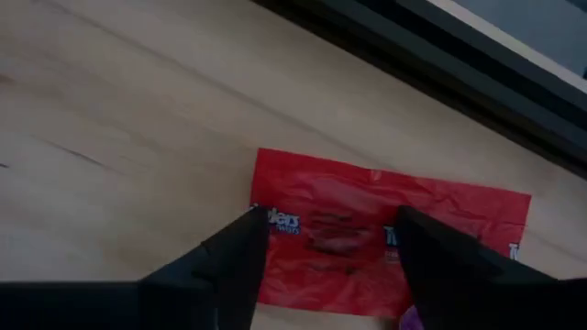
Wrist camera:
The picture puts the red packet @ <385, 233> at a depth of 104 mm.
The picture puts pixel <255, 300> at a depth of 88 mm.
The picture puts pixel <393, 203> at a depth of 102 mm.
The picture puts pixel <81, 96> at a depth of 99 mm.
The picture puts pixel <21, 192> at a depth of 96 mm.
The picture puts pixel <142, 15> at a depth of 102 mm.
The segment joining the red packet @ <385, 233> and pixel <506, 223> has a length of 47 mm.
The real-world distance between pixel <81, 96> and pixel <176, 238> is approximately 57 mm.
